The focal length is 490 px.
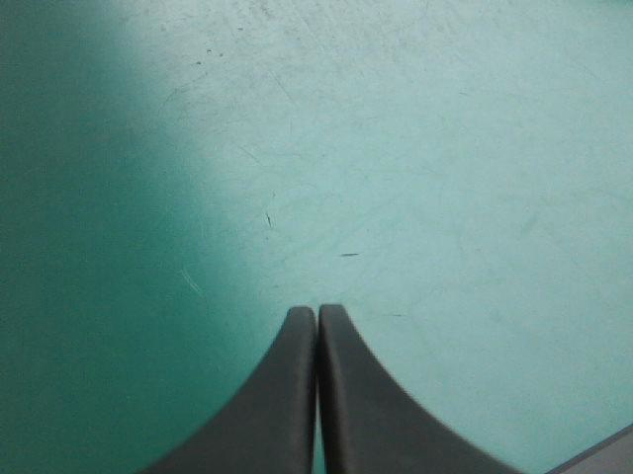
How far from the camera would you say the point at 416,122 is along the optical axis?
0.970 feet

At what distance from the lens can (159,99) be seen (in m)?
0.311

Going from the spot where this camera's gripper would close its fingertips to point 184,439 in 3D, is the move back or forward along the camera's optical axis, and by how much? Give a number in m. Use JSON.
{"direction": "forward", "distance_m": 0.094}

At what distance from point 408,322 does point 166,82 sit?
0.696 ft

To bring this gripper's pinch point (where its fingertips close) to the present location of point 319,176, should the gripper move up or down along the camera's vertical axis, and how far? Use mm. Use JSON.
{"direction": "up", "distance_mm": 52}

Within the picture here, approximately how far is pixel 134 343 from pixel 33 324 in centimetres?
5.2

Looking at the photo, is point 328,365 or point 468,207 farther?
point 468,207

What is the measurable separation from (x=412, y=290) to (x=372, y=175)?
71 millimetres

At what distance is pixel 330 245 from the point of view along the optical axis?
0.258m

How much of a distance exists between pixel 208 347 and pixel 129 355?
0.037 metres

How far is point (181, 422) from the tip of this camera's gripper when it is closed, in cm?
13.0

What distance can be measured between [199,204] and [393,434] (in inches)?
8.69

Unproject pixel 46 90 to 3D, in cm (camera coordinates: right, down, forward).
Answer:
(-16.9, -7.8, 31.5)

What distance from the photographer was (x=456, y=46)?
32.5cm

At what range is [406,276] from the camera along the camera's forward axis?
248 millimetres

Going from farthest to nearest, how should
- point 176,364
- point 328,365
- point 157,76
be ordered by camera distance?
point 157,76 → point 176,364 → point 328,365

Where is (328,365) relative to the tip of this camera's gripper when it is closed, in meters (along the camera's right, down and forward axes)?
(0.001, -0.004, -0.031)

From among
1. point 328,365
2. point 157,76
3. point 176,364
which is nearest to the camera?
point 328,365

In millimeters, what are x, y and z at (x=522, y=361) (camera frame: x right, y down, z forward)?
(96, 69, 227)

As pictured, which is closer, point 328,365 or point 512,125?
point 328,365

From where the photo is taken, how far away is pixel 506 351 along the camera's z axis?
0.752 ft

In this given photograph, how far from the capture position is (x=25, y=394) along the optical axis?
22.6 cm

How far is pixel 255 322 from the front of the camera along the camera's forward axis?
238 millimetres

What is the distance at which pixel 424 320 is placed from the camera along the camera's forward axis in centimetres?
23.7

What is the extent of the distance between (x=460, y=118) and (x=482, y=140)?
0.79 inches

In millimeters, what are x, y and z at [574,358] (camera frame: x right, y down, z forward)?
(120, 67, 227)

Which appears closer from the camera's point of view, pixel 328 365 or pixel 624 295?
pixel 328 365
